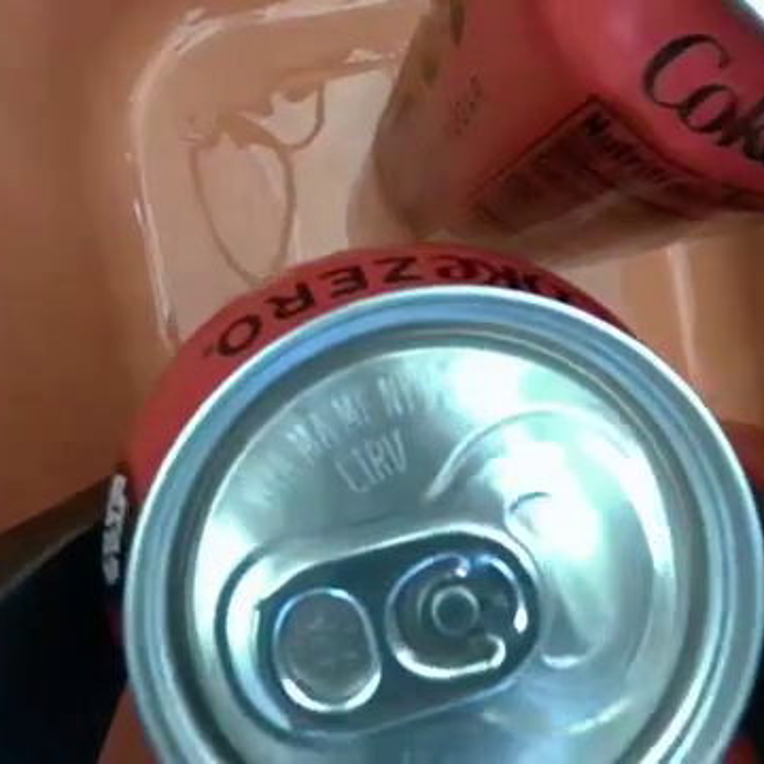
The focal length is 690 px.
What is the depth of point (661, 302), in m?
0.179
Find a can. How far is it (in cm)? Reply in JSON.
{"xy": [448, 580], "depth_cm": 6.8}
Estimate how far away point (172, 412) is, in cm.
7.2
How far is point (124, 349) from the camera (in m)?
0.158
